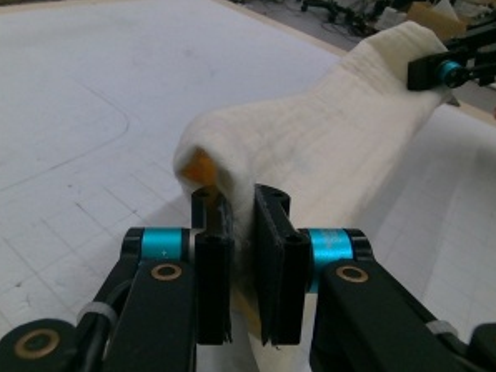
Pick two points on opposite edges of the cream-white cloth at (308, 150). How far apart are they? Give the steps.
True span ≈ 7.6 cm
Edges: (256, 103), (367, 204)
Span in pixels = √((367 - 256)² + (204 - 103)²) = 150 px
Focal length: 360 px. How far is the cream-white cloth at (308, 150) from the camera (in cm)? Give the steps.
Depth = focal length · true span / span in pixels = 360 · 7.6 / 150 = 18.2 cm
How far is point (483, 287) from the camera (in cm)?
20.9
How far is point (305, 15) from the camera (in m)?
3.287
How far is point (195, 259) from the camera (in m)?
0.081
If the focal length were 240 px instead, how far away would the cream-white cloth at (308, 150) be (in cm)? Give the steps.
Depth = focal length · true span / span in pixels = 240 · 7.6 / 150 = 12.2 cm
